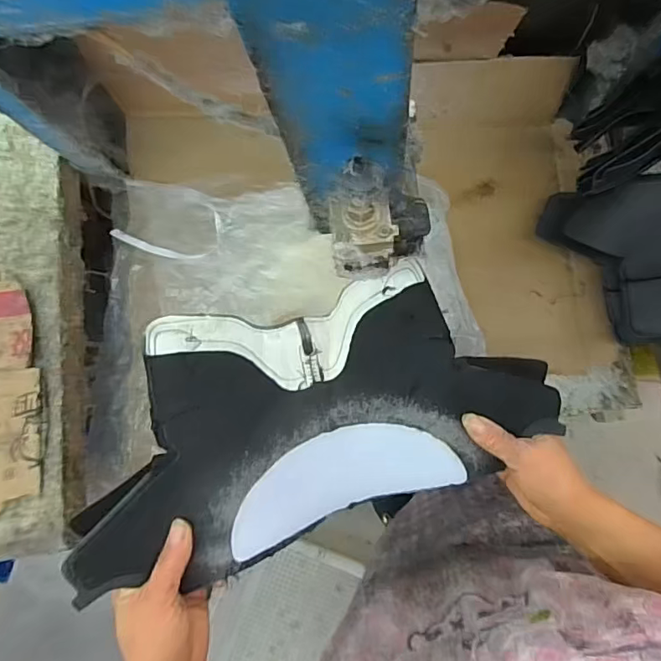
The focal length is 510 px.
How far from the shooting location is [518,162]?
0.66m

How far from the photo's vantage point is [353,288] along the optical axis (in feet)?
1.47

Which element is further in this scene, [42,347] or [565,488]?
[42,347]

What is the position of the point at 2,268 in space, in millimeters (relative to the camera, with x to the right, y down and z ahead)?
(-352, -75, 620)

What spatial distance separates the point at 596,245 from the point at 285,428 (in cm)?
41.2

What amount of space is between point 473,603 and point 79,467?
44.3 centimetres

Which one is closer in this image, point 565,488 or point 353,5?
point 353,5

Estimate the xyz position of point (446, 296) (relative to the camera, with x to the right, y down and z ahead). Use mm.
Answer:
(159, -47, 640)

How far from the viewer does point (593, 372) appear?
615 mm

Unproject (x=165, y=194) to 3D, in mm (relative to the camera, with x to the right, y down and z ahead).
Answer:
(-204, -182, 686)

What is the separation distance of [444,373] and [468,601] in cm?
16.6

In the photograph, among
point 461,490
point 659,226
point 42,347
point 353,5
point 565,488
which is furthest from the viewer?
point 461,490

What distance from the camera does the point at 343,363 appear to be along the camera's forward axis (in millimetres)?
441

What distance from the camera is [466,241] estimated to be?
0.66 m

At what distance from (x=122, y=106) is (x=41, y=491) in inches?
18.20

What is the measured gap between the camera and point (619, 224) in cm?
53.5

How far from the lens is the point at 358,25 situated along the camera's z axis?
6.29 inches

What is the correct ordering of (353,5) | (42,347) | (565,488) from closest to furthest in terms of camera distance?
(353,5) → (565,488) → (42,347)

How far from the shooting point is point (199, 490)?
1.326 ft

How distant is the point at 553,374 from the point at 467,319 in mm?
134

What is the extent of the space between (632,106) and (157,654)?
647 mm

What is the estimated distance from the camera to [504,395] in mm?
398
